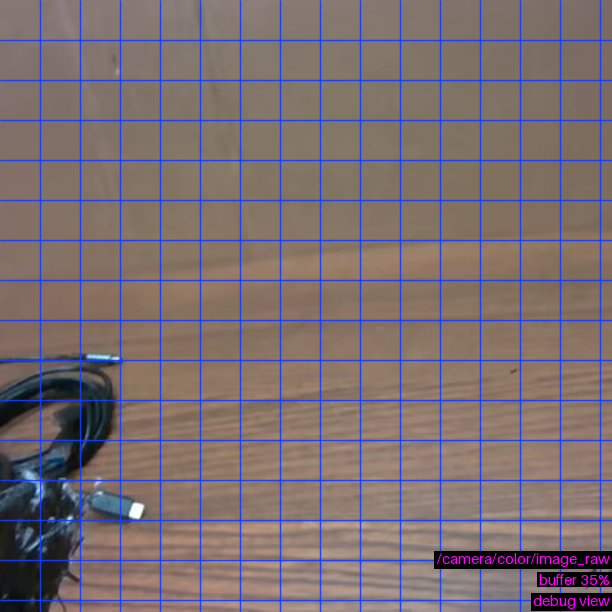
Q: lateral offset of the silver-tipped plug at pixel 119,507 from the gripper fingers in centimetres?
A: 14.0 cm left
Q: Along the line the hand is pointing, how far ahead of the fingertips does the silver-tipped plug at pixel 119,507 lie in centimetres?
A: 17.6 cm
